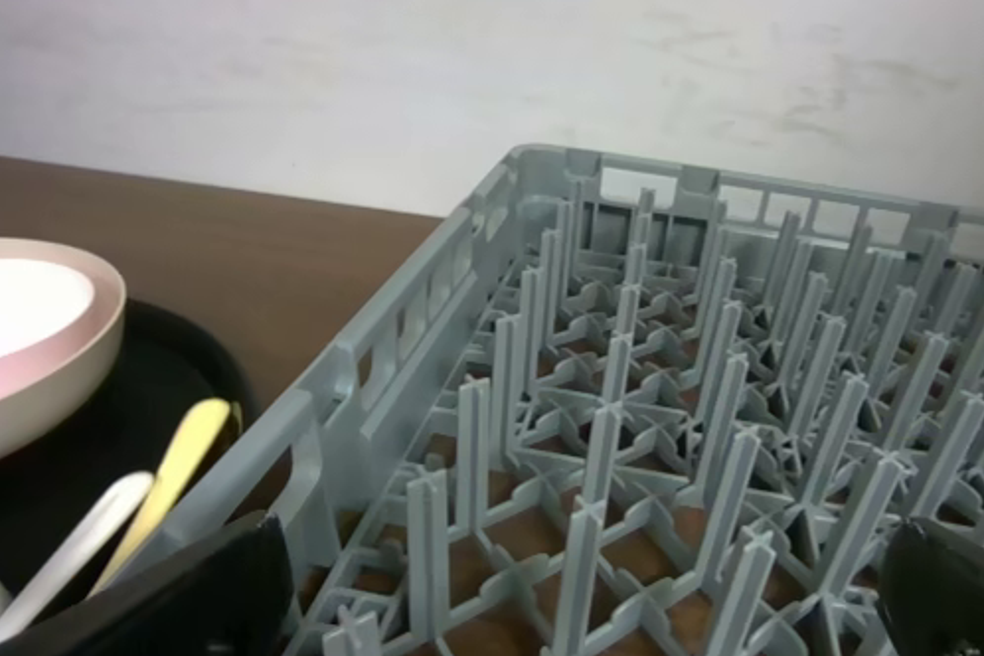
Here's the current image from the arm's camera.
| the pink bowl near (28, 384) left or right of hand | left |
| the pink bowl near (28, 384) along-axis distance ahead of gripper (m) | 0.177 |
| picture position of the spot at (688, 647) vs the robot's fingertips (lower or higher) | lower |
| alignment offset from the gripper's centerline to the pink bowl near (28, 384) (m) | left: 0.257, down: 0.080 |
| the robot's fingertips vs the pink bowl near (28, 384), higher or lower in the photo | lower |
